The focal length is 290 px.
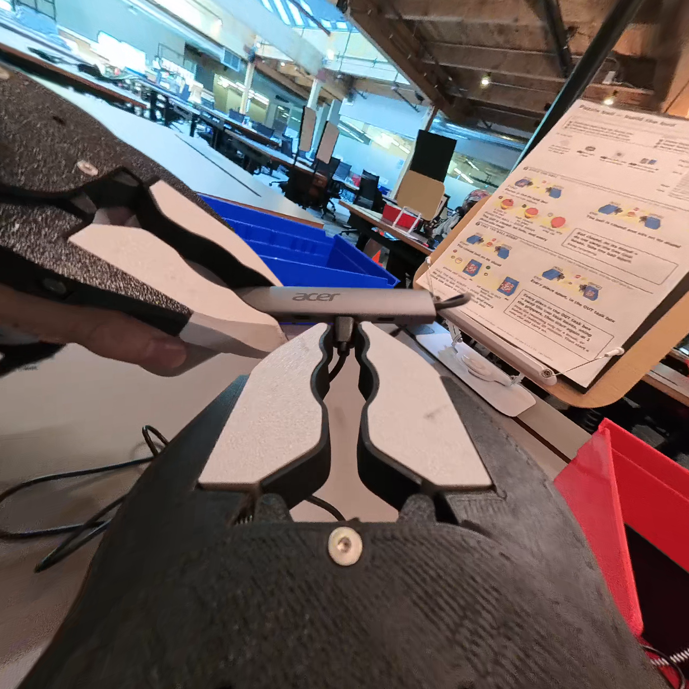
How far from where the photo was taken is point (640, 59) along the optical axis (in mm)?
3629

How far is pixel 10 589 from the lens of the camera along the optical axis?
0.136 metres

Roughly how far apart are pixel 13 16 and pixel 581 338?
6.793 m

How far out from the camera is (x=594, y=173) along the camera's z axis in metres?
0.455

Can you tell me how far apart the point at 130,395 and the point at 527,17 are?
5.775m

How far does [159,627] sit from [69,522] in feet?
0.614

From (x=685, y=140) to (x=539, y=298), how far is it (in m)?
0.317

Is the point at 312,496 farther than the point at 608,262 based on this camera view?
No

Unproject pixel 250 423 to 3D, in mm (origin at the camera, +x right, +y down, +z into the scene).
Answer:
(-25, 21, 78)

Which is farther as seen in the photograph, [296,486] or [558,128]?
[558,128]

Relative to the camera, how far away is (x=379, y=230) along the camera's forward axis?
2.644 meters

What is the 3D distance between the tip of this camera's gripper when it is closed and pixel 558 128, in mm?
640

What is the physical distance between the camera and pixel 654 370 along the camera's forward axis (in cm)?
136.8

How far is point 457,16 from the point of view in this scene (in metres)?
4.078

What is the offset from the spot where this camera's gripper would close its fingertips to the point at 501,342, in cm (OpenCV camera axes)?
(22.9, 0.5, 27.5)

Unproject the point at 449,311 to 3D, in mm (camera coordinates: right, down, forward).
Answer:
(170, -54, 469)

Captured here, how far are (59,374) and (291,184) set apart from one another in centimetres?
367.3

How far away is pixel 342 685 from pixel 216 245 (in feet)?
0.502

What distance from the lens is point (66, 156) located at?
10.2cm

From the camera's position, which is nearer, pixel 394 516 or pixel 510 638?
pixel 510 638

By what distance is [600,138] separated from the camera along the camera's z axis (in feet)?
1.555

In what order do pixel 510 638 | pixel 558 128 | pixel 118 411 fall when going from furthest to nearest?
pixel 558 128 > pixel 118 411 > pixel 510 638

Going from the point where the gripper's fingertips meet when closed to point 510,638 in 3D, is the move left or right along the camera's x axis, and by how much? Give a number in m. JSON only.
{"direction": "right", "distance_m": 0.023}

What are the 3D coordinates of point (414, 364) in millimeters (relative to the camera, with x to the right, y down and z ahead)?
(24, 7, 101)

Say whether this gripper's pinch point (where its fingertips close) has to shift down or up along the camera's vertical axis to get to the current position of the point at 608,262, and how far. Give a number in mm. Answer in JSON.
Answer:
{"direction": "up", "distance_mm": 108}

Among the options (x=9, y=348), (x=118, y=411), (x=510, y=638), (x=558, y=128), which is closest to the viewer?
(x=510, y=638)

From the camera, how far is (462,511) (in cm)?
5.9
